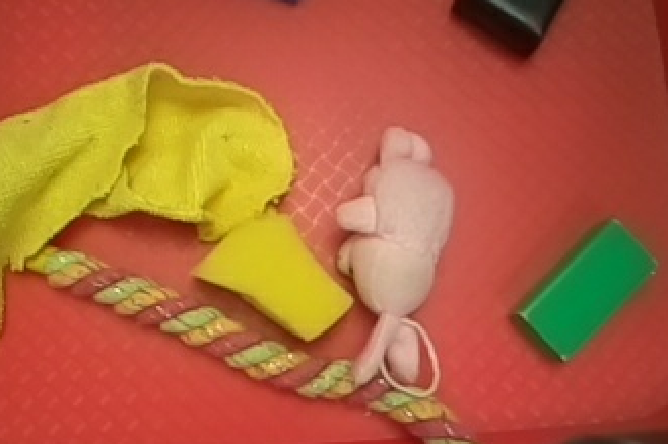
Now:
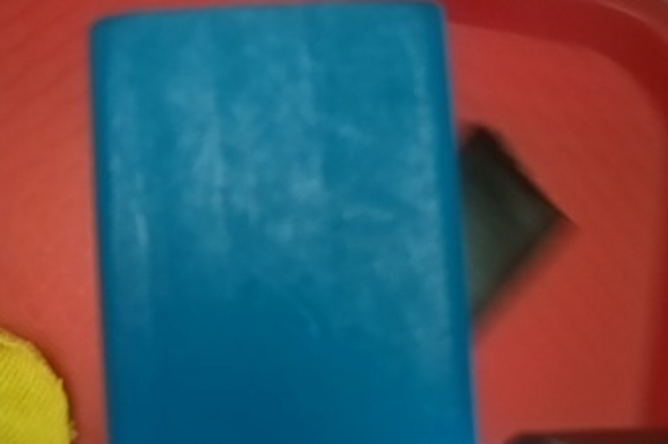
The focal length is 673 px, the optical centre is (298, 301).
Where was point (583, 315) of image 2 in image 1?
[604, 30]
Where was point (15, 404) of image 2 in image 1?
[255, 134]
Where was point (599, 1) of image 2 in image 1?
out of view
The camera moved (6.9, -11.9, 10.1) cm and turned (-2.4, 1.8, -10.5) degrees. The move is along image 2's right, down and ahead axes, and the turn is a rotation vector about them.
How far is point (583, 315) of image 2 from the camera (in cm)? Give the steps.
In image 1: (604, 30)
Lens distortion: too large to triangulate
Depth ≈ 21.0 cm
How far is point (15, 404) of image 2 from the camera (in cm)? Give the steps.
In image 1: (255, 134)
Lens distortion: small
Corrected for the turn = (255, 134) rotated by (2.4, -1.8, 10.5) degrees = (267, 96)
Parallax in y = 96 − 404 = -308 px
Pixels from centre = 96 − 301 = -205 px
Depth = (focal length × move down − pixels from centre × move ahead) ÷ parallax = (673 × (-11.9) − (-205) × 10.1) ÷ (-308) = (-8008.7 − (-2070.5)) ÷ (-308) = -5938.2 ÷ (-308) = 19.3 cm
